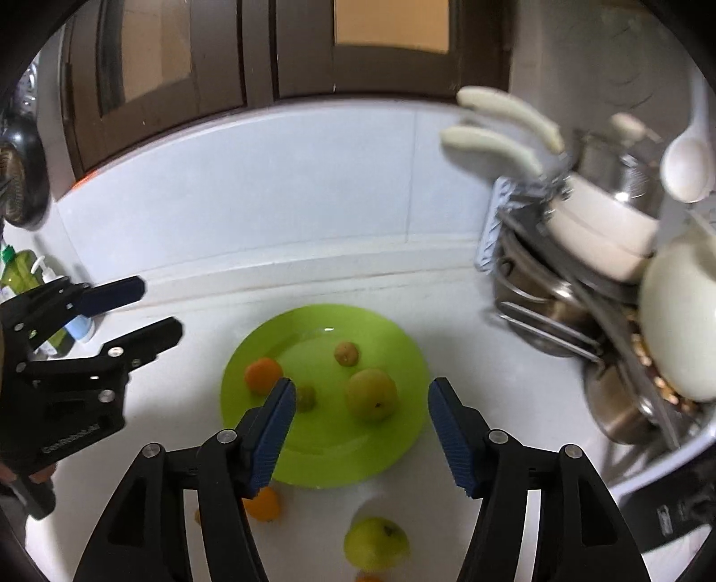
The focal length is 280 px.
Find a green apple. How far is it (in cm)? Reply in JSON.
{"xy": [375, 543], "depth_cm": 14.1}
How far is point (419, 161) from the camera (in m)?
0.317
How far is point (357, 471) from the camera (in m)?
0.206
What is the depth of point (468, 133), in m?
0.252
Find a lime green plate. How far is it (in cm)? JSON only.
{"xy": [394, 340], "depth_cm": 30.8}
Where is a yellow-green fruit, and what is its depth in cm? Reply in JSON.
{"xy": [370, 394], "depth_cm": 23.0}
